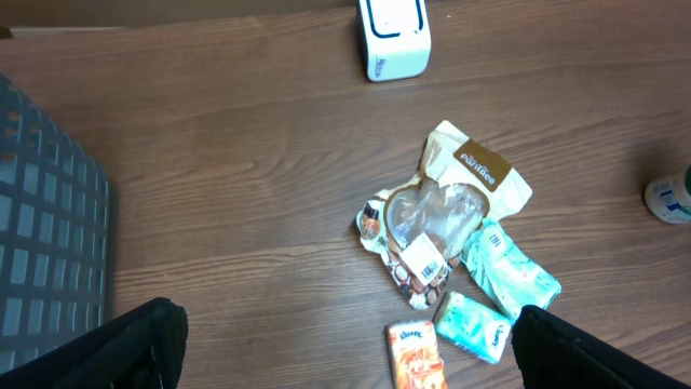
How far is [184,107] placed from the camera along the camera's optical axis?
497 mm

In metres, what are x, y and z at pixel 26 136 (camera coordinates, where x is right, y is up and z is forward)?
(-0.259, 0.048, 0.281)

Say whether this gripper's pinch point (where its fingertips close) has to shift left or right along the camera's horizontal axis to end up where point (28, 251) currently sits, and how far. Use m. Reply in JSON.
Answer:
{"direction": "left", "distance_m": 0.246}

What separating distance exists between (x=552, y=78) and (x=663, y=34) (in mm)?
222

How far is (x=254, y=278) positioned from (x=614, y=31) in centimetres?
67.9

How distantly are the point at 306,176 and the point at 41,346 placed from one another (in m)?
0.31

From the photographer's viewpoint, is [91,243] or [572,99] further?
[572,99]

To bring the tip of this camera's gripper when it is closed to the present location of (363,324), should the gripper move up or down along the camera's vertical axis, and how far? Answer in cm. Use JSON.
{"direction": "down", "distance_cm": 11.8}

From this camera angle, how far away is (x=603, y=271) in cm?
44.2

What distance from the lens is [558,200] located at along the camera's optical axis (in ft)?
1.54

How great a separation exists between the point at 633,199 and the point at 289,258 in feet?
1.54

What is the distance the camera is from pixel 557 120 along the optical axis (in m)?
0.51

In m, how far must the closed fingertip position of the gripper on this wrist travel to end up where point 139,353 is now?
0.05

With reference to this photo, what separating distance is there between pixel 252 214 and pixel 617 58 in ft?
2.00

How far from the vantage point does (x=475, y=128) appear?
502 millimetres

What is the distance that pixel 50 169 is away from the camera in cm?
30.6

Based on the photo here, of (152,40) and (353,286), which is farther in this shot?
(152,40)

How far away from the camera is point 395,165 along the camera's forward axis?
479mm

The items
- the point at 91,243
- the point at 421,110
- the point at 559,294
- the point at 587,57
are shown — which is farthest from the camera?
the point at 587,57

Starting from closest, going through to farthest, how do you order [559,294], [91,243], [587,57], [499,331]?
[91,243] < [499,331] < [559,294] < [587,57]

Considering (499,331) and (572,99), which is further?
(572,99)

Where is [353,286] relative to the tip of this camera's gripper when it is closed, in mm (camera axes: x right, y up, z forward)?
(9, -77, 330)

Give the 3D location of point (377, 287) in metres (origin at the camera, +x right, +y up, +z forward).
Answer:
(0.037, -0.112, 0.426)

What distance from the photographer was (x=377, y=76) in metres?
0.51

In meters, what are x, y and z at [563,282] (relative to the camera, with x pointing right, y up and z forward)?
(0.271, -0.109, 0.435)

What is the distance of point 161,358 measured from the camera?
3.43 inches

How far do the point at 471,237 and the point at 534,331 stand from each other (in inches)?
14.37
